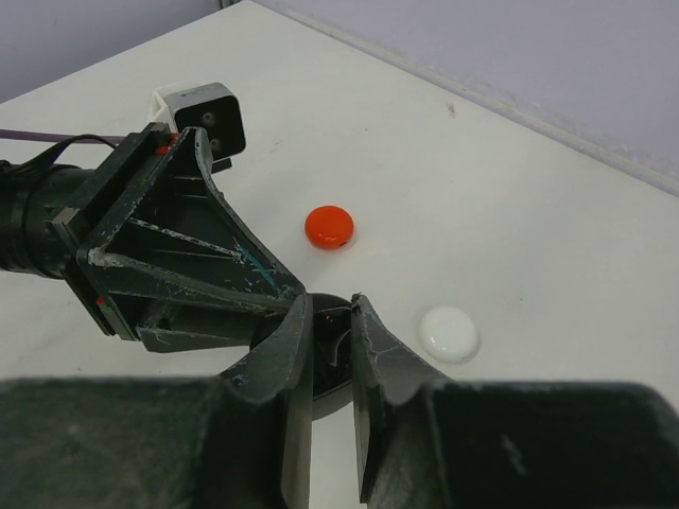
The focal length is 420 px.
**Tell me the distance from the viewpoint to the round red disc located at (328, 228). (in millimeters) Use a full sentence.**
Looking through the camera, the round red disc located at (328, 228) is about 405 millimetres away.

**What's the camera's distance to point (574, 282)? (in millimeters) Tell me briefly.**
The image puts point (574, 282) at a depth of 397 millimetres.

**Estimate the camera's range to point (446, 332). (in millimeters) Tell me briefly.**
Point (446, 332) sits 342 millimetres from the camera.

**Estimate depth: point (327, 350). (in millimeters) Tell me briefly.**
Along the camera's viewing axis, point (327, 350) is 147 millimetres out.

**Quick sanity check: point (79, 156) more than 720 millimetres out from the camera?**
no

